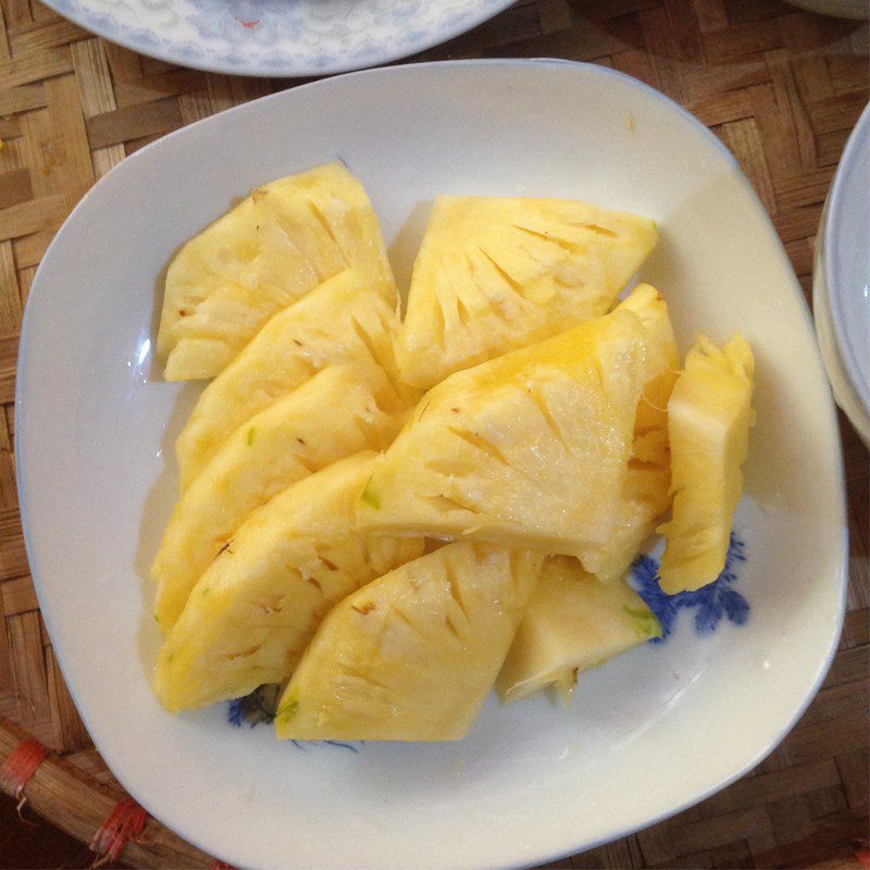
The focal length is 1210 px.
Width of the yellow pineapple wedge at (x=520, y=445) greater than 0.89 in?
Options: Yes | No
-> Yes
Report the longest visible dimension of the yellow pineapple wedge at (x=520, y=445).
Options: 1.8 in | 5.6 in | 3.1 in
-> 3.1 in
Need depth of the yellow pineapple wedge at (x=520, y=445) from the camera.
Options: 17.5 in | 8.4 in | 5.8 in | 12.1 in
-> 12.1 in
